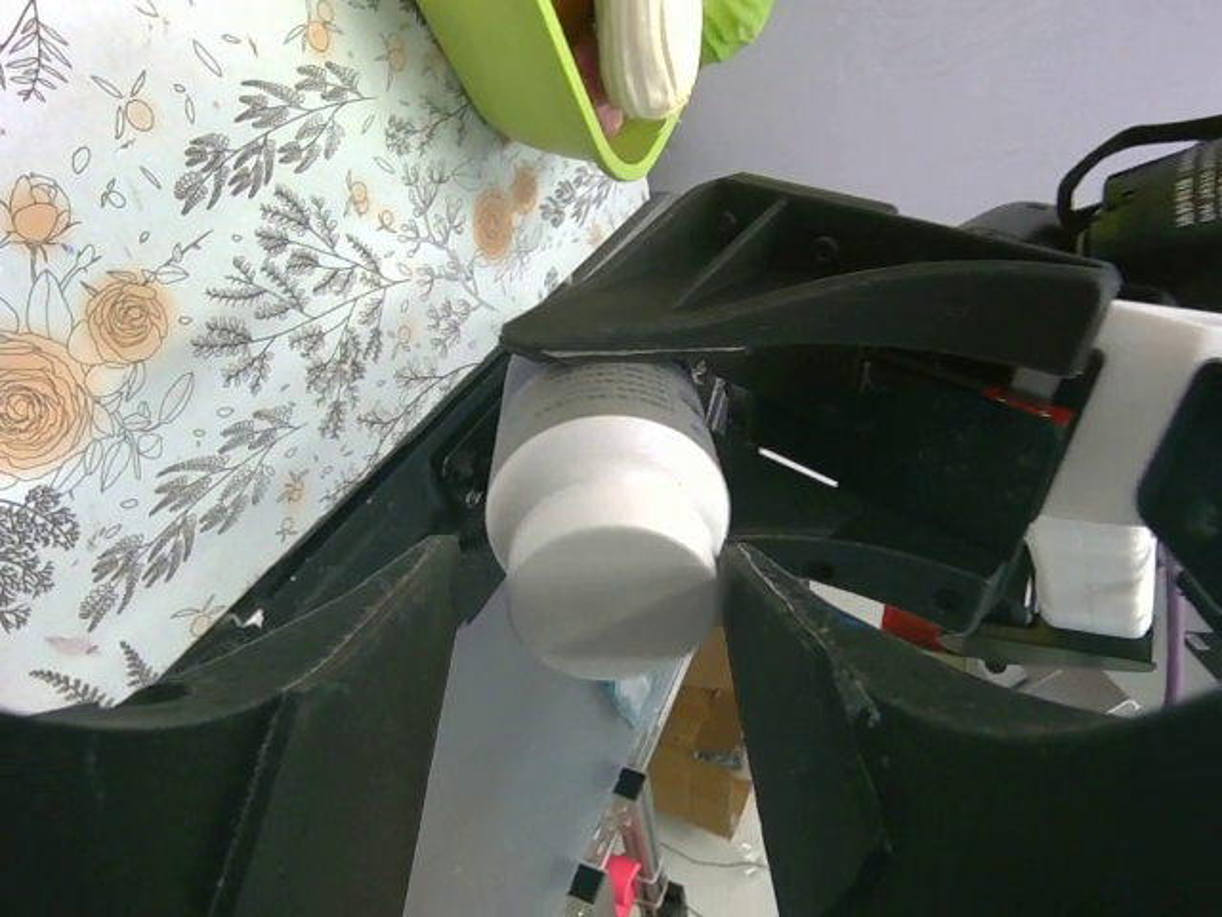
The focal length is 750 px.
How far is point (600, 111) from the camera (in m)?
0.369
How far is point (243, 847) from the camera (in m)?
0.063
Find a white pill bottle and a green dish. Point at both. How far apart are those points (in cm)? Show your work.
White pill bottle: pixel (608, 497), depth ~ 12.9 cm
Green dish: pixel (506, 46), depth ~ 32.0 cm
Difference in the image plane ~ 19.0 cm
Depth difference = 32.0 - 12.9 = 19.1 cm
Total distance = sqrt(difference in the image plane**2 + depth difference**2) = sqrt(19.0**2 + 19.1**2) = 26.9 cm
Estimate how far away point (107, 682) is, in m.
0.251
